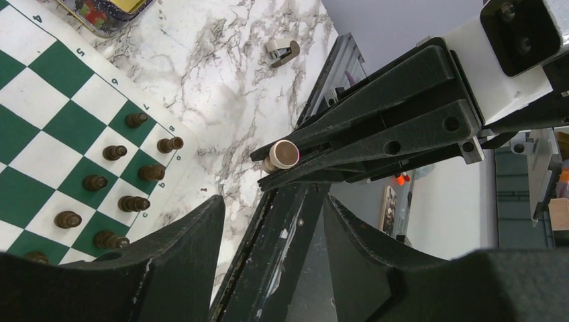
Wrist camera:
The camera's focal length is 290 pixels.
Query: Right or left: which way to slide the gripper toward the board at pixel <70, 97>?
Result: left
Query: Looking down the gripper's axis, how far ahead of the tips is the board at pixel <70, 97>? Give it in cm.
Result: 13.7 centimeters in the pointing direction.
